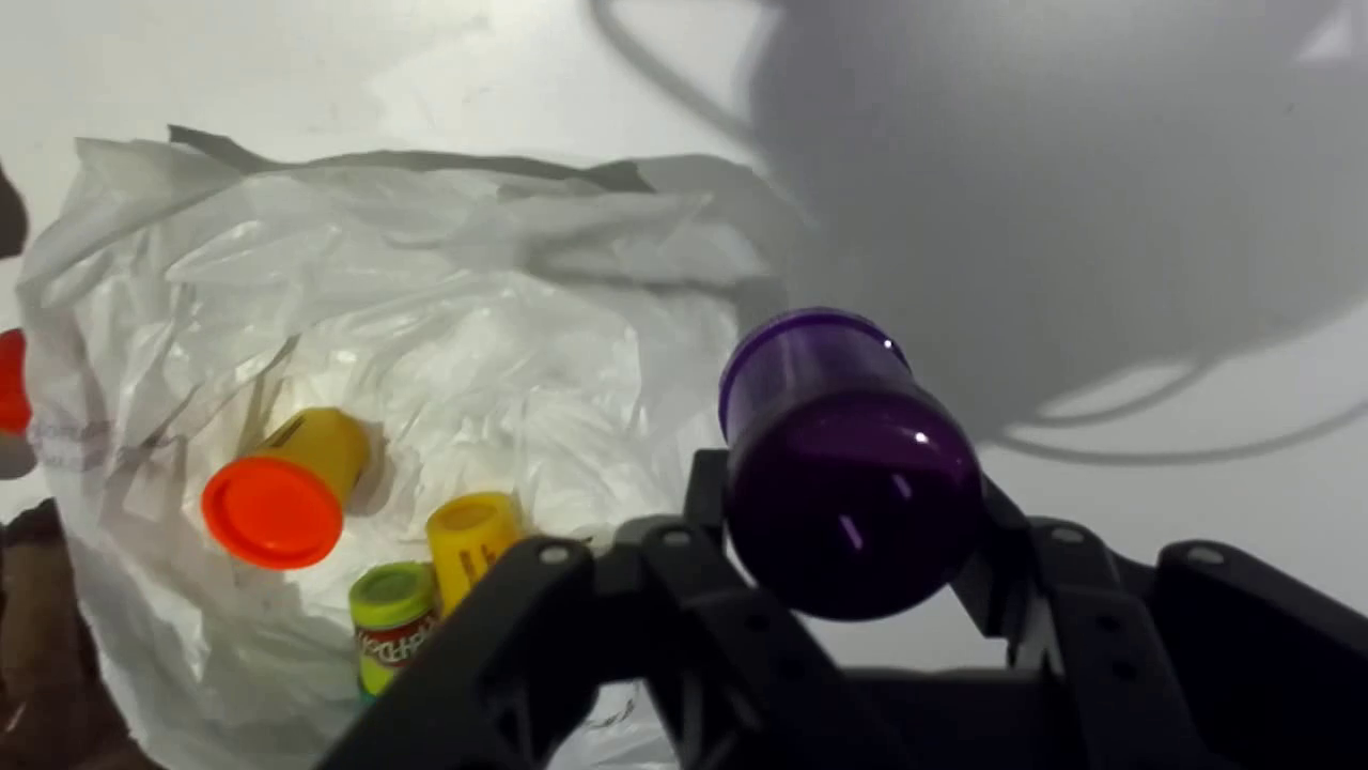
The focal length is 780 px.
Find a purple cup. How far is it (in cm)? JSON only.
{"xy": [855, 493], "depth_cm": 13.0}
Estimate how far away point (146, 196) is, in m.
0.252
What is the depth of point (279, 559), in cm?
31.0
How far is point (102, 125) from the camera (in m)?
0.283
